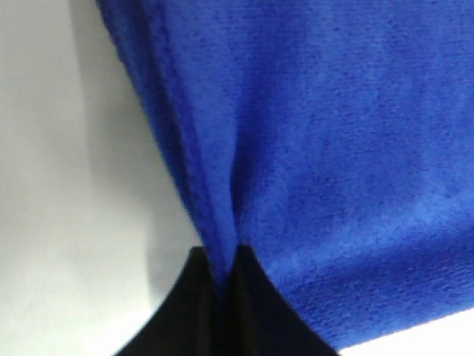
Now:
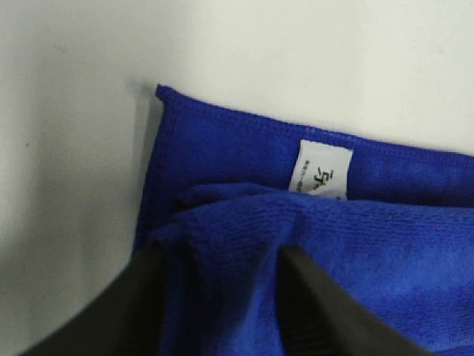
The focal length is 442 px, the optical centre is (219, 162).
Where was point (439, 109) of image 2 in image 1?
out of view
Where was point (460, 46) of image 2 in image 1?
out of view
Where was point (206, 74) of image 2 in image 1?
out of view
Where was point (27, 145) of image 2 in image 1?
out of view
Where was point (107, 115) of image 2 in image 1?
out of view
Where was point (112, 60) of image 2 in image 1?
out of view
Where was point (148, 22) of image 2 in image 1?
out of view
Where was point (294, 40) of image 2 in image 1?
out of view
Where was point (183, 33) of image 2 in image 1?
out of view
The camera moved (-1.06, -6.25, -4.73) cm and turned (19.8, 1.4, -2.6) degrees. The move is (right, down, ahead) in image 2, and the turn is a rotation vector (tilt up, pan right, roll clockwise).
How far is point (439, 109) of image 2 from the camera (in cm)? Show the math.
Match in image 1: out of view, so can't triangulate
Depth by eye ≈ 20.3 cm
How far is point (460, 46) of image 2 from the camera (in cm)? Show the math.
Match in image 1: out of view, so can't triangulate
Depth by eye ≈ 20.5 cm
